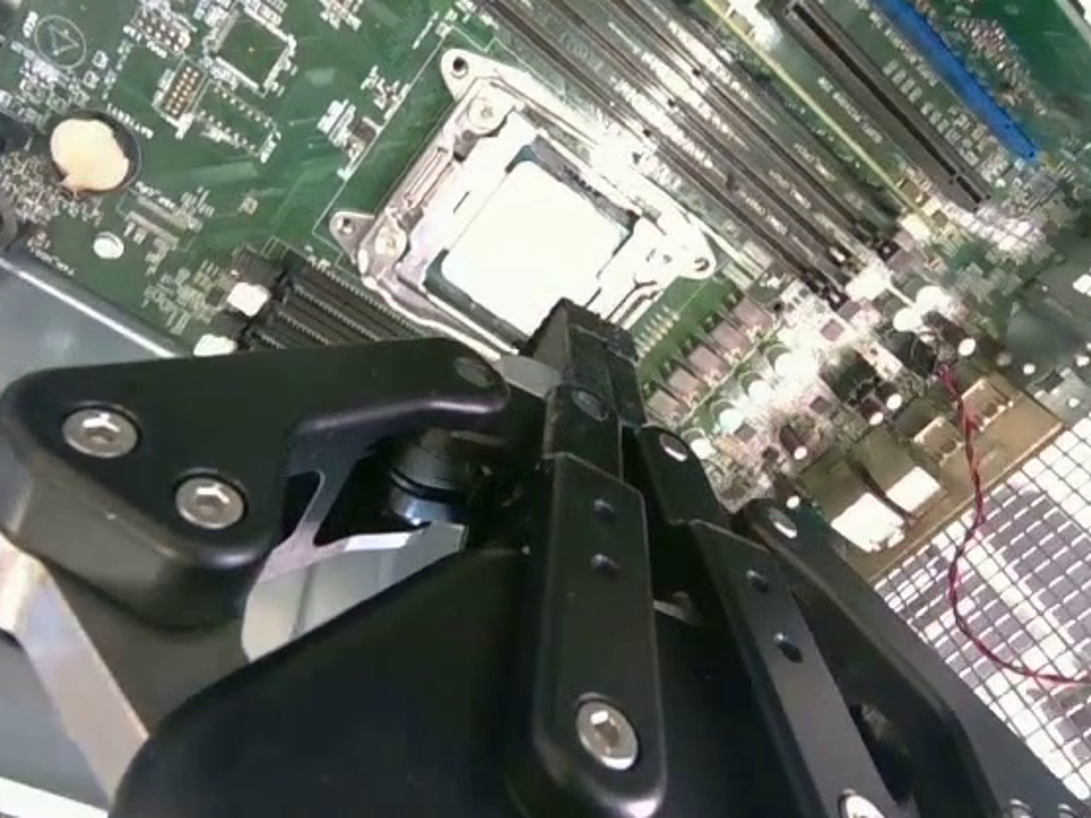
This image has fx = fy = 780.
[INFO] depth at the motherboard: 9.1 in
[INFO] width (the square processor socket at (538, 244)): 1.8 in
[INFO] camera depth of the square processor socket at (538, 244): 9.1 in
